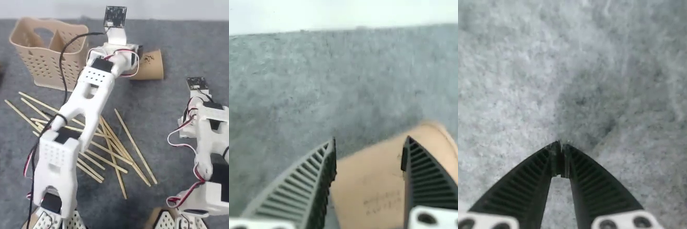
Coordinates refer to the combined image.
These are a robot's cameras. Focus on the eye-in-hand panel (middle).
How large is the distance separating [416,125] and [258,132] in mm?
154

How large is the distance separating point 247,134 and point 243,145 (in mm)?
11

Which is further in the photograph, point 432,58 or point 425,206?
point 432,58

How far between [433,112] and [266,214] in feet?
0.69

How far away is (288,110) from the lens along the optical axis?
0.776 ft

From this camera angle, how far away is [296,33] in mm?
290

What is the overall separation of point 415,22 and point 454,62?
0.09 meters

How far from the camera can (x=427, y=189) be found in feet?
0.29

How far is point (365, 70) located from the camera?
26.9 cm

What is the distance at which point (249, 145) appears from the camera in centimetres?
21.7

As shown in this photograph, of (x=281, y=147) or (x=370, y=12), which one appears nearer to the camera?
(x=281, y=147)

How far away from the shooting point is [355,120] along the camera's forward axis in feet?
0.78

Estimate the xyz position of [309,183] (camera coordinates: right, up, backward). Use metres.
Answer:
(-0.014, -0.028, -0.096)

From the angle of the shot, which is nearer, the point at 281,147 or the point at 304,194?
the point at 304,194

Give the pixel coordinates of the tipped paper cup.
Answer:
[376, 189]

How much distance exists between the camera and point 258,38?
0.916 ft

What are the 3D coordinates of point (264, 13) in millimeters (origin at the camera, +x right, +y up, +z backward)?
(-93, 120, -288)

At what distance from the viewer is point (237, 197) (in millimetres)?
195
